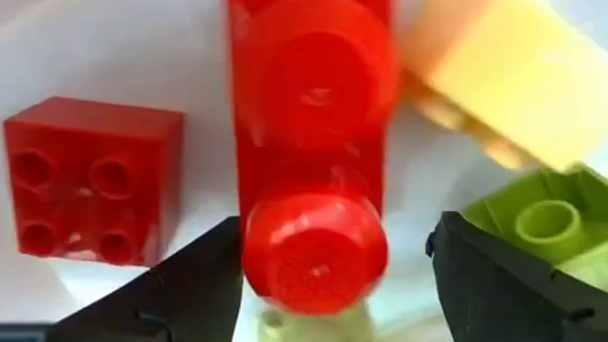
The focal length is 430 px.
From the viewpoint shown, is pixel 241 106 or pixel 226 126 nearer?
pixel 241 106

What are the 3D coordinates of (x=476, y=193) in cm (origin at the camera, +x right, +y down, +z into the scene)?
(4.5, 0.6, 11.4)

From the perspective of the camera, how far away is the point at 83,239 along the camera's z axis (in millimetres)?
92

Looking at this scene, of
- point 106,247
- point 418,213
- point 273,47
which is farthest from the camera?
point 418,213

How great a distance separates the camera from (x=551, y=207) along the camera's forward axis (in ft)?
0.330

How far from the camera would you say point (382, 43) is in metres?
0.069

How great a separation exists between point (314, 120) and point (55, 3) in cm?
6.6

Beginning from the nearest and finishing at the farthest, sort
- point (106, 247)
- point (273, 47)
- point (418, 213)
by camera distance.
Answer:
point (273, 47), point (106, 247), point (418, 213)

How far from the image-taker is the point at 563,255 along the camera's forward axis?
95 mm

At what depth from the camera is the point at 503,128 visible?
0.071 m

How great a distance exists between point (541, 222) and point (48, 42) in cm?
12.0

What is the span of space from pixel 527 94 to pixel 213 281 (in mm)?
62

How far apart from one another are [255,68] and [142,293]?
0.128 ft

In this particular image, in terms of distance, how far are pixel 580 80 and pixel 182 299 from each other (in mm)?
72

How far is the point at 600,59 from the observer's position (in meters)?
0.068

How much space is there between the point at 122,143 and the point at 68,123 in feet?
0.040

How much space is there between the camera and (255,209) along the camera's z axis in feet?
0.254

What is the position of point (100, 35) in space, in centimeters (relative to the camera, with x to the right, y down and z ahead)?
(-4.6, -3.1, 9.5)

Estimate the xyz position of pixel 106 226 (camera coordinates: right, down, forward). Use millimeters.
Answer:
(-42, 12, 91)

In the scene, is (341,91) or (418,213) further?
(418,213)

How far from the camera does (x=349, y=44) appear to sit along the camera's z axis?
0.065m

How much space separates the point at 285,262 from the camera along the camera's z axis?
0.072m

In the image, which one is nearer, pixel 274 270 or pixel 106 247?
pixel 274 270
